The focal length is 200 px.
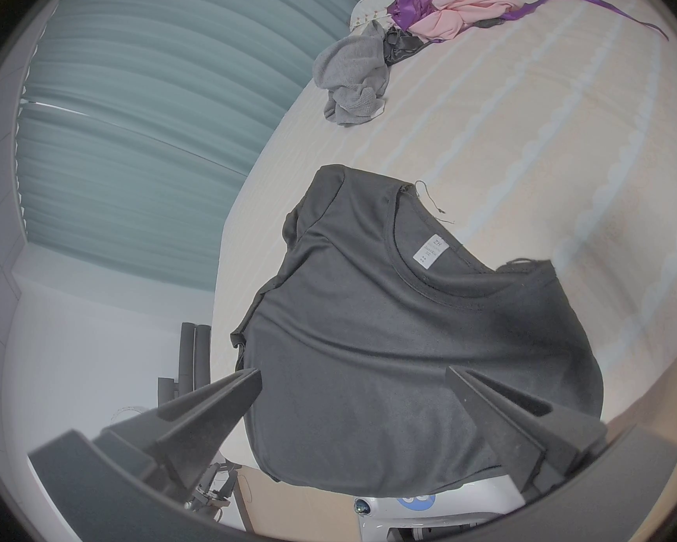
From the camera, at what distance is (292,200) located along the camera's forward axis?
46.8 cm

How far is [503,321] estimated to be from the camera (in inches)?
4.70

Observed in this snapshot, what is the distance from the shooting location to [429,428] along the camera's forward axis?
0.135 m

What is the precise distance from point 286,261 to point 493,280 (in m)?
0.331

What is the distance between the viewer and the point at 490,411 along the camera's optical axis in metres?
0.050

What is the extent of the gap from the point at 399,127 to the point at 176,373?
8.667 ft

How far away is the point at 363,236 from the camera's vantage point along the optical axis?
0.819 feet

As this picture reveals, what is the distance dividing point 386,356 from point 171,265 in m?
2.546

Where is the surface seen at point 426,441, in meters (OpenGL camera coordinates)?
(0.073, -0.145, -0.132)

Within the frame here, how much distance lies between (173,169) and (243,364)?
1.644 metres

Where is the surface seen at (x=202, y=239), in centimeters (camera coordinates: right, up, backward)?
(-136.0, 31.0, -179.5)

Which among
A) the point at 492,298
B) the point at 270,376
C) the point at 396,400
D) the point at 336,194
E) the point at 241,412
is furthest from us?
the point at 270,376

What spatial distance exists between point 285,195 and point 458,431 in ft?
1.870

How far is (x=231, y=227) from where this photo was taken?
3.615ft

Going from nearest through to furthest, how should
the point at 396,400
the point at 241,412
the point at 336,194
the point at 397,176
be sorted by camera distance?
the point at 241,412 → the point at 396,400 → the point at 397,176 → the point at 336,194

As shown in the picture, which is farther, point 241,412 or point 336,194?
point 336,194

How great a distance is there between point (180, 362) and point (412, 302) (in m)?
2.422

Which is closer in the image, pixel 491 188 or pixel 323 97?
pixel 491 188

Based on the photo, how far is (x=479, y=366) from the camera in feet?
0.405

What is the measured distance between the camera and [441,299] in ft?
0.533

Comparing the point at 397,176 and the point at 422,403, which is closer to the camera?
the point at 422,403

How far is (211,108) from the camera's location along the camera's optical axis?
101.0 cm

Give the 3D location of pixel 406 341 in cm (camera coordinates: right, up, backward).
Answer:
(6.3, -6.6, -17.7)
